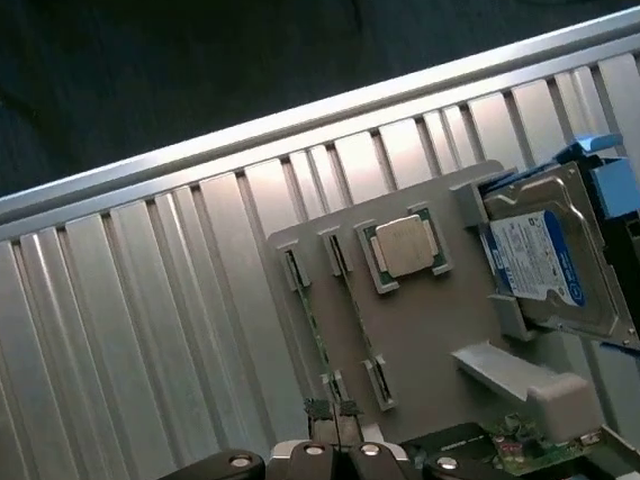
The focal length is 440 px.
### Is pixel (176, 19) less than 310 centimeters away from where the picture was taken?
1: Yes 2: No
1: Yes

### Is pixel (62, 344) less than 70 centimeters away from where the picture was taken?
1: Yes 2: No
1: Yes

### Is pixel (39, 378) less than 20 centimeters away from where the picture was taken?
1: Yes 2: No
2: No

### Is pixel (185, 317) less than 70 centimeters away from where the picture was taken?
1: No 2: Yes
2: Yes

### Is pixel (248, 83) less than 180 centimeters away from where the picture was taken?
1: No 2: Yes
2: Yes

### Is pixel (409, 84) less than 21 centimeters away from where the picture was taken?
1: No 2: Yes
1: No

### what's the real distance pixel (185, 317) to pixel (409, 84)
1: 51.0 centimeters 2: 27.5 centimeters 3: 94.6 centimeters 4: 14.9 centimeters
2: 27.5 centimeters

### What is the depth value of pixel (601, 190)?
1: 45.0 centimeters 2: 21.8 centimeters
2: 21.8 centimeters

